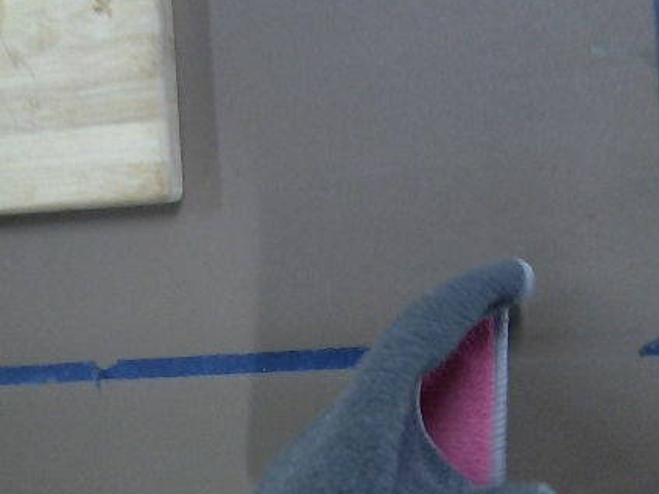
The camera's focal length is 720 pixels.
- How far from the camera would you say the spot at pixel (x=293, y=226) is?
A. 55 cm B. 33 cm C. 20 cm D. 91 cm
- B
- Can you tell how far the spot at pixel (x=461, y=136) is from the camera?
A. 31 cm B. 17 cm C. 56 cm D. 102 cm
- A
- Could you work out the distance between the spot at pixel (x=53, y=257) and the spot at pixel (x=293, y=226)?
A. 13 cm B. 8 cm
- A
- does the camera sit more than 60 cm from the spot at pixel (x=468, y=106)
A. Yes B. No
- B
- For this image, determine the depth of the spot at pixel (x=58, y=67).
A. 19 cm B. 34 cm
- B
